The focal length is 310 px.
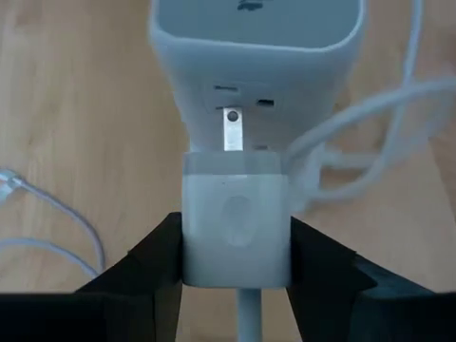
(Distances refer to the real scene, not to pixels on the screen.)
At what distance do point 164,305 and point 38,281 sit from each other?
0.642ft

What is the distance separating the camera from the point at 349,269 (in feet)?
0.22

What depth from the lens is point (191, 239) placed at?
0.09 m

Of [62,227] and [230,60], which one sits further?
[62,227]

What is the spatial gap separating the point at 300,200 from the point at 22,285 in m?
0.21

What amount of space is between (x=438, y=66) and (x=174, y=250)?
0.26 meters

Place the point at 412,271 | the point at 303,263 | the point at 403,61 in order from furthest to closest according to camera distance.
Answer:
the point at 403,61
the point at 412,271
the point at 303,263

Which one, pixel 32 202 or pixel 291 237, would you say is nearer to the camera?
pixel 291 237

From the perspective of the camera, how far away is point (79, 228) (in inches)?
8.71

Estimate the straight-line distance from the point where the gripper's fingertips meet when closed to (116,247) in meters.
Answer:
0.14

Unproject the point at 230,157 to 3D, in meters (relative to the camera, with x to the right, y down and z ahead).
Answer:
(0.000, -0.004, 0.088)

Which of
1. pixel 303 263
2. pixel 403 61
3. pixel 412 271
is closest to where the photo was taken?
pixel 303 263

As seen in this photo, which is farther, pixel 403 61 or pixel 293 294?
pixel 403 61

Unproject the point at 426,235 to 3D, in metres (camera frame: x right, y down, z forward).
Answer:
(0.125, 0.041, 0.205)

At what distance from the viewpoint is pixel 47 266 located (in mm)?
213

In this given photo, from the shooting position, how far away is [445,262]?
0.20m

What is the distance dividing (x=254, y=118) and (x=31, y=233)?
0.688ft

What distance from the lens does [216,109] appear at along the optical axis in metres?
0.10

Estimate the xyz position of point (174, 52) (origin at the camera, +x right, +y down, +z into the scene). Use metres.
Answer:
(-0.016, -0.035, 0.089)

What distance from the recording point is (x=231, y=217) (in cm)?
8.5

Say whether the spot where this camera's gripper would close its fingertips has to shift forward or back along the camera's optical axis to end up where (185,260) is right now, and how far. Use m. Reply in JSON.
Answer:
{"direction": "back", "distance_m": 0.025}

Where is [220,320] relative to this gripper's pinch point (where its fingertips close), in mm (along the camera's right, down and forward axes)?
(-5, 76, 86)

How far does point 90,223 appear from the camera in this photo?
0.728 feet

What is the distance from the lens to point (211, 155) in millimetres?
88

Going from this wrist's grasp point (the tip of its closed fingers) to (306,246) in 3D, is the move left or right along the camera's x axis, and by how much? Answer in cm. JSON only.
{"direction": "right", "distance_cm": 2.0}

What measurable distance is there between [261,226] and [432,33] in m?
0.25
